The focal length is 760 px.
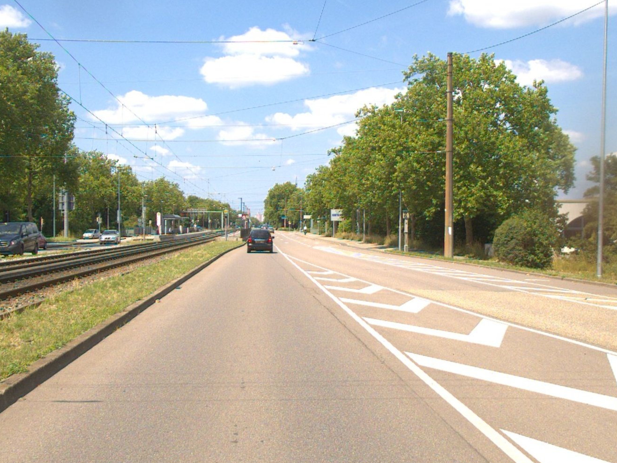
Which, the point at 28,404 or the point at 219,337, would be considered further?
the point at 219,337

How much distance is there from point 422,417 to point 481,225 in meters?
56.6

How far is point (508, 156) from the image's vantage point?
2007 inches

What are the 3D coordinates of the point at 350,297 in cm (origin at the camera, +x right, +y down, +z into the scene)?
(100, 149, 1808)

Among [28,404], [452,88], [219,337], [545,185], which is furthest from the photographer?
[452,88]

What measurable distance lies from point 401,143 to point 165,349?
155 feet

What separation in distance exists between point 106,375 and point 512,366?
15.4 feet

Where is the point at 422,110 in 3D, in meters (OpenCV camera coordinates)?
(8.36, -8.52, 56.14)

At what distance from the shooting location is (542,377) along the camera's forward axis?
27.4 feet

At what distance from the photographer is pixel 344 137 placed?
70846mm

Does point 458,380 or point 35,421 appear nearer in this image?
point 35,421

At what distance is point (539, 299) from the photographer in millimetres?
19227

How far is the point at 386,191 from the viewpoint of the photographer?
6359 cm

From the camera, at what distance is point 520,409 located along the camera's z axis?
6.75 meters

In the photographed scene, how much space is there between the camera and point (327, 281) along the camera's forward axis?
23.7m

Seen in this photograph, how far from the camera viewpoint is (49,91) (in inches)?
2650

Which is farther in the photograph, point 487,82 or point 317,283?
point 487,82

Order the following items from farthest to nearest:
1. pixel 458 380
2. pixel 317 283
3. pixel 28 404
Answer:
pixel 317 283 → pixel 458 380 → pixel 28 404

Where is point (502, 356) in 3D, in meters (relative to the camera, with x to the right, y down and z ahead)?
(2.46, 1.52, 9.74)

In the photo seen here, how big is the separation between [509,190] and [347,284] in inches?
1280

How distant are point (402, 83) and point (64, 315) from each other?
4672 centimetres

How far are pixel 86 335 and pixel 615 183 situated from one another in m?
40.9

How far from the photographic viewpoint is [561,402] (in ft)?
23.4
